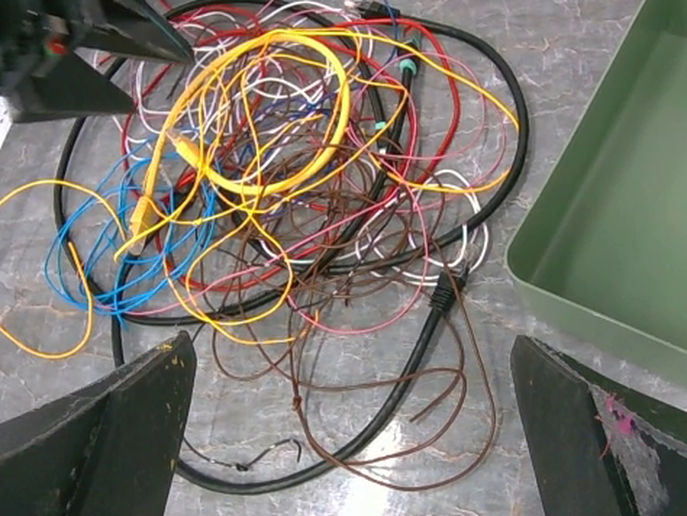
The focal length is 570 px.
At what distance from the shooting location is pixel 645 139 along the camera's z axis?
314 millimetres

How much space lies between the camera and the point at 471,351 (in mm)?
307

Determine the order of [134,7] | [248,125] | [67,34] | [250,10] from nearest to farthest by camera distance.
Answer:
[67,34] < [134,7] < [248,125] < [250,10]

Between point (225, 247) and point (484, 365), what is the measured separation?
7.65 inches

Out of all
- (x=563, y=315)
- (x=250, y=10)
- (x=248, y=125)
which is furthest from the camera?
(x=250, y=10)

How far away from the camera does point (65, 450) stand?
8.5 centimetres

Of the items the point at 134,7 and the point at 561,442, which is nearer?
the point at 561,442

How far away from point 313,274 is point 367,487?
12.6cm

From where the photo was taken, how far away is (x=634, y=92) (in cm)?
32.4

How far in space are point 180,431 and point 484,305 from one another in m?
0.213

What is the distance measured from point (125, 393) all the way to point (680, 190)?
0.297m

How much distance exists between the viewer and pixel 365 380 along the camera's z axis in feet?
1.061

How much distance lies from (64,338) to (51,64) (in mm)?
204

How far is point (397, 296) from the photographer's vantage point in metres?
0.334

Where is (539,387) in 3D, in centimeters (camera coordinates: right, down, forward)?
(4.4, 2.9, 12.6)

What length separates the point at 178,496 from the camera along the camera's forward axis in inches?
13.43

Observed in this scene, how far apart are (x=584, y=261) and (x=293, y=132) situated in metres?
0.214

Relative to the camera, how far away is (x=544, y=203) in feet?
0.891

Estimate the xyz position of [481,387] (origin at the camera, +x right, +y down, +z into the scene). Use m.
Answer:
(0.074, 0.069, 0.298)

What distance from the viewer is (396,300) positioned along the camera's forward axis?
1.096 feet

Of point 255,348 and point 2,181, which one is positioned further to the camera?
point 2,181

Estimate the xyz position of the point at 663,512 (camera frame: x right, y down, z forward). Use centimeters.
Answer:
(4.4, 3.5, 7.5)
